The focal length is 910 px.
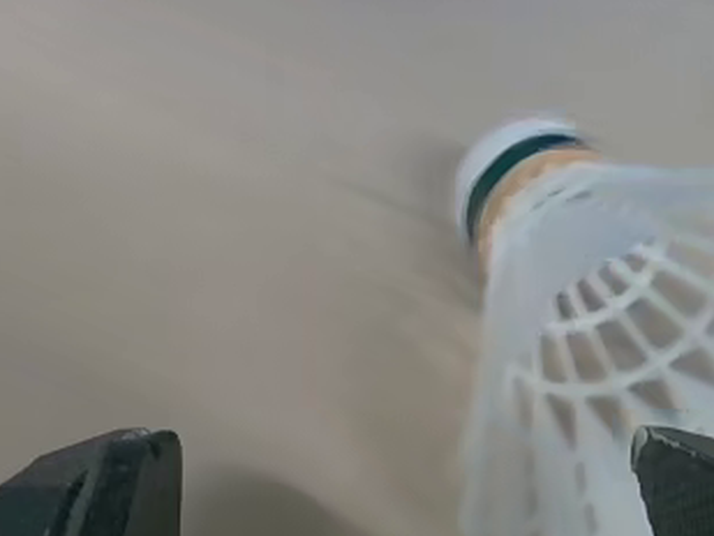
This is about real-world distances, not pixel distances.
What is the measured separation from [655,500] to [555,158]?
7.3cm

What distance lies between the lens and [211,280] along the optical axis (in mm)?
139

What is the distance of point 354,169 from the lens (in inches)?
6.76

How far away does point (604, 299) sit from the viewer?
0.15 metres

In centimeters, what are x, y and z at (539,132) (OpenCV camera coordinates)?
(3.2, -2.3, 16.2)

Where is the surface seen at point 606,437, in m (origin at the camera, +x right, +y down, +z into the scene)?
(0.037, 0.026, 0.134)

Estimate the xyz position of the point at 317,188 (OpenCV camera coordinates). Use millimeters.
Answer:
(-7, -14, 165)

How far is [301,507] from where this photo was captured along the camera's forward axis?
0.377 feet

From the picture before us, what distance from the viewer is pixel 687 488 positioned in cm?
8.8

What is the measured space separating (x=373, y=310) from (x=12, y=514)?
8.4cm

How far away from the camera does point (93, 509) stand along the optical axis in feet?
0.23

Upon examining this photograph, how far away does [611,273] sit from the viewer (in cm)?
15.1

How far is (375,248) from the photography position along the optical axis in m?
0.16

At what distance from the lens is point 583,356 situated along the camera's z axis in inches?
5.65

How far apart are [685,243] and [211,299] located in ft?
0.27
